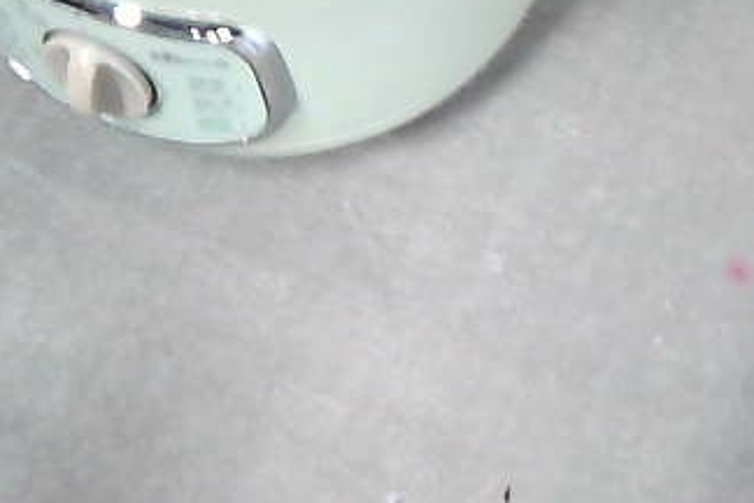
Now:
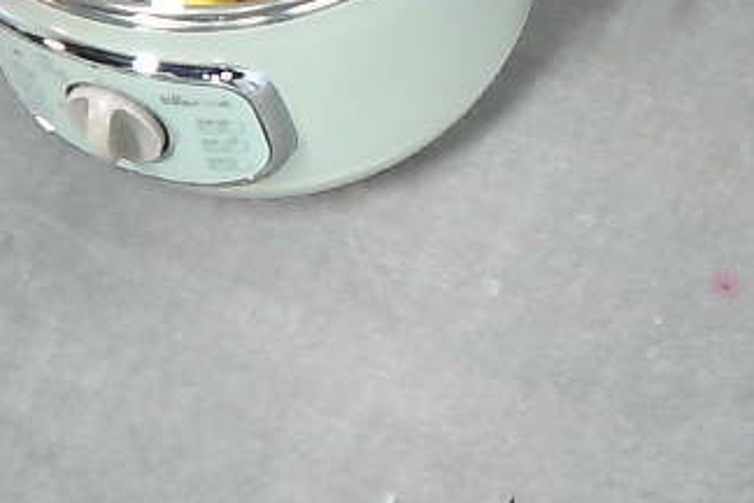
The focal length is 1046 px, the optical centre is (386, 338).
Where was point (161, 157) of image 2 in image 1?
[147, 114]
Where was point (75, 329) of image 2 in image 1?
[47, 288]
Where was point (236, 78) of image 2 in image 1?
[234, 35]
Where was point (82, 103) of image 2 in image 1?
[62, 52]
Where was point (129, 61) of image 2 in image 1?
[111, 9]
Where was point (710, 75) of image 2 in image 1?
[734, 42]
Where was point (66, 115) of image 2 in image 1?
[43, 62]
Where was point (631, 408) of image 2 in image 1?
[635, 398]
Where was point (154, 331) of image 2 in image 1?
[133, 294]
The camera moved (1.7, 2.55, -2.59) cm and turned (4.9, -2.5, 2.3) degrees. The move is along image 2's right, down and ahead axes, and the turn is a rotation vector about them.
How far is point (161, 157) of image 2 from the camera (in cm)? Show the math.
Match in image 1: (147, 114)
Lens distortion: small
With the camera's turn undone = (147, 114) rotated by (-4.9, 2.5, -2.3) degrees = (191, 216)
Shift in y = 216 − 157 = 59 px
Pixels from centre = 216 − 338 = -122 px
Depth = (focal length × move down − pixels from centre × move ahead) ÷ shift = (1046 × 2.55 − (-122) × (-2.59)) ÷ 59 = (2667.3 − 315.98) ÷ 59 = 2351.32 ÷ 59 = 39.9 cm
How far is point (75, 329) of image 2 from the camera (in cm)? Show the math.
Match in image 1: (47, 288)
Lens distortion: small
With the camera's turn undone = (47, 288) rotated by (-4.9, 2.5, -2.3) degrees = (97, 390)
Shift in y = 390 − 329 = 61 px
Pixels from centre = 390 − 338 = 52 px
Depth = (focal length × move down − pixels from centre × move ahead) ÷ shift = (1046 × 2.55 − 52 × (-2.59)) ÷ 61 = (2667.3 − (-134.68)) ÷ 61 = 2801.98 ÷ 61 = 45.9 cm
